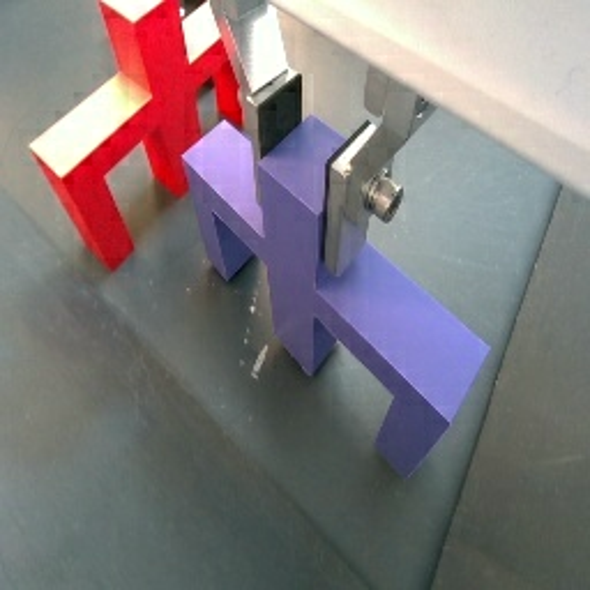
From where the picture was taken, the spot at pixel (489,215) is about 26.5cm away.
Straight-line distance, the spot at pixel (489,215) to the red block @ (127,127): 25.0cm.
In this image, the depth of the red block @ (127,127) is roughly 20.5cm.
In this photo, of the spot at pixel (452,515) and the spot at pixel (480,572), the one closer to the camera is the spot at pixel (480,572).
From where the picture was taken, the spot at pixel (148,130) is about 21.8cm away.
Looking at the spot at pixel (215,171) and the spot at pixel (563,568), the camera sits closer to the spot at pixel (563,568).
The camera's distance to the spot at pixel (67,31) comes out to 35.3cm.
